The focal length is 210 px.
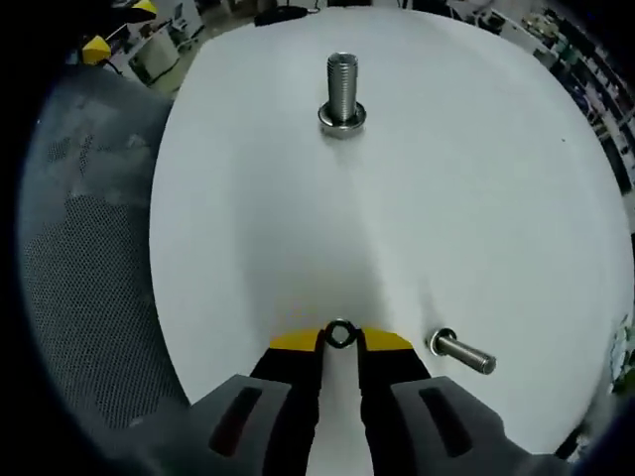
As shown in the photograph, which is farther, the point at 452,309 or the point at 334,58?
the point at 452,309

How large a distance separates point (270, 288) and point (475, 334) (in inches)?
5.92

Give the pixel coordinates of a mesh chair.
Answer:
[89,248]

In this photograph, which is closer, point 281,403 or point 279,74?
point 281,403

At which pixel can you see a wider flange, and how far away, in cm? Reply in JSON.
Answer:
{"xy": [342, 118], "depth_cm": 13.1}

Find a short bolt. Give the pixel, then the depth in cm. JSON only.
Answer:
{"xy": [462, 353], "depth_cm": 7.8}

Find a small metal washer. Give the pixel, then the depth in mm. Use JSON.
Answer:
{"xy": [340, 335], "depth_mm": 120}

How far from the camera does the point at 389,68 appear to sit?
0.572 feet

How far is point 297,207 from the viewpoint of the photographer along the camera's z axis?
139 mm

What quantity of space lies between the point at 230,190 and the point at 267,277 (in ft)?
0.24

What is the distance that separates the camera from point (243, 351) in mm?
120

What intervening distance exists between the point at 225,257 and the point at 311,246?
0.203 ft

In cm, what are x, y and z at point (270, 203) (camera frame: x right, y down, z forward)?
(-4.3, -2.3, 14.1)

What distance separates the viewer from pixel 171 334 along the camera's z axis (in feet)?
0.40

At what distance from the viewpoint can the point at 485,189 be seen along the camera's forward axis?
5.44 inches

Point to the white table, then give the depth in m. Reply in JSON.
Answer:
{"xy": [466, 188], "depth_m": 0.139}

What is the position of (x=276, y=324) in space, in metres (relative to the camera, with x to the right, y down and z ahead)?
(-0.036, 0.056, 0.124)

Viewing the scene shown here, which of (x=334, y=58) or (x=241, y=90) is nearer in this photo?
(x=334, y=58)

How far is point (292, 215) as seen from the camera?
13.8cm

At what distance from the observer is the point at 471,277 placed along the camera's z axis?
12.4 centimetres

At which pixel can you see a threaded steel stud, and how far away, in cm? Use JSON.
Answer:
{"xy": [342, 83], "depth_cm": 10.3}

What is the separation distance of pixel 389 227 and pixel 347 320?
0.214 feet

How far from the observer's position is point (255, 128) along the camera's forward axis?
0.16m
